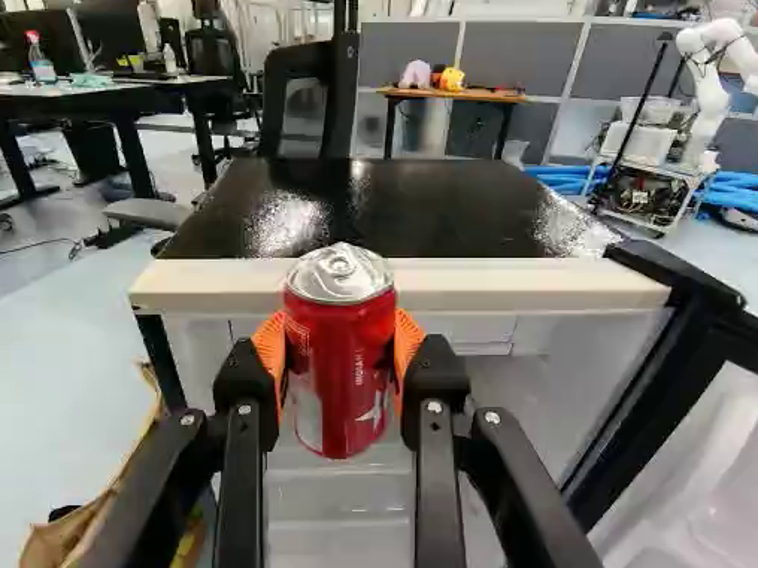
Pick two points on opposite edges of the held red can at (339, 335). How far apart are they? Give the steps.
Real span: about 11.4 cm
Endpoints: (339, 243), (339, 458)
Span in the image = 458 - 243 = 215 px
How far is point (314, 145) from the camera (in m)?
0.759
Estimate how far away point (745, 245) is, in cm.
214.7
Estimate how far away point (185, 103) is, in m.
2.051
